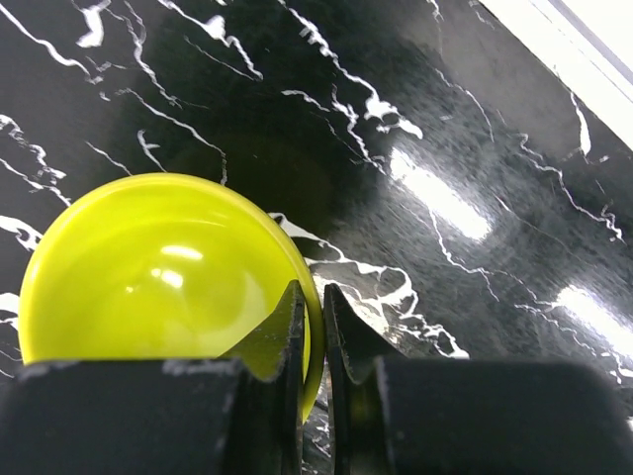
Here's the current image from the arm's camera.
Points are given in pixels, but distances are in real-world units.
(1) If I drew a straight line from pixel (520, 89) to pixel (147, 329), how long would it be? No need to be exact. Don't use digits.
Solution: Eighteen centimetres
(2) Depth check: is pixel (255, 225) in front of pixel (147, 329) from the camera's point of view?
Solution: Yes
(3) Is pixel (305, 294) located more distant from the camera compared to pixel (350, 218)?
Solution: No
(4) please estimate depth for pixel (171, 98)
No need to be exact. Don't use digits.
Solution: Sixteen centimetres
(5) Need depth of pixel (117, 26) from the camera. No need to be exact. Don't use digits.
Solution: Fifteen centimetres
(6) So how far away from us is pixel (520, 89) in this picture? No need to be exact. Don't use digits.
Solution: Fifteen centimetres
